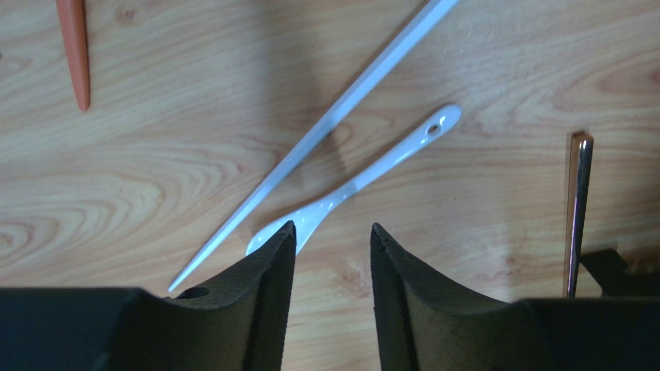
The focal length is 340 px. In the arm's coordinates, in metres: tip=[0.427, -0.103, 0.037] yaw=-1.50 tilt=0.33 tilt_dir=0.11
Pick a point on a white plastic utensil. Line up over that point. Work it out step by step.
White plastic utensil: pixel (308, 217)
Going straight down, the gripper lands at: (334, 201)
Error right in the image ≈ -0.013 m
Error up in the image ≈ -0.009 m
Image right, in the arm's axes = (cos(yaw), sin(yaw)) = (cos(-1.50), sin(-1.50)) = (0.071, -0.997)
Image up, in the arm's axes = (-sin(yaw), cos(yaw)) = (0.997, 0.071)
Move = error right × image right + error up × image up = -0.013 × (0.071, -0.997) + (-0.009) × (0.997, 0.071) = (-0.010, 0.012) m
Target = tip + move = (0.427, -0.103) + (-0.010, 0.012) = (0.417, -0.091) m
Length of the move = √((-0.010)² + 0.012²) = 0.016 m
Lined up before the move (within 0.02 m)? 0.016 < 0.02, so yes
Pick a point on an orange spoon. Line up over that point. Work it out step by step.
Orange spoon: pixel (67, 16)
Going straight down, the gripper lands at: (334, 201)
Error right in the image ≈ -0.100 m
Error up in the image ≈ 0.083 m
Image right, in the arm's axes = (cos(yaw), sin(yaw)) = (cos(-1.50), sin(-1.50)) = (0.071, -0.997)
Image up, in the arm's axes = (-sin(yaw), cos(yaw)) = (0.997, 0.071)
Move = error right × image right + error up × image up = -0.100 × (0.071, -0.997) + 0.083 × (0.997, 0.071) = (0.076, 0.106) m
Target = tip + move = (0.427, -0.103) + (0.076, 0.106) = (0.503, 0.003) m
Length of the move = √(0.076² + 0.106²) = 0.130 m
Lined up before the move (within 0.02 m)? 0.130 ≥ 0.02, so no
